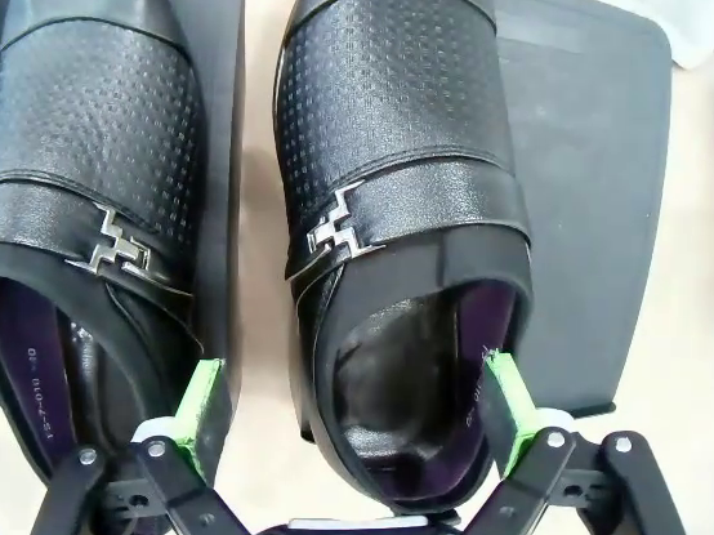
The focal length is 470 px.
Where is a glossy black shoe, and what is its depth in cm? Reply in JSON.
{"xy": [407, 270], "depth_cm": 13.3}
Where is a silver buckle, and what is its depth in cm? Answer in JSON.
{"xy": [129, 248], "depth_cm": 13.7}
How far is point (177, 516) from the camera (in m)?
0.074
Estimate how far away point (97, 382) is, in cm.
18.3
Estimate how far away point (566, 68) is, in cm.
21.0
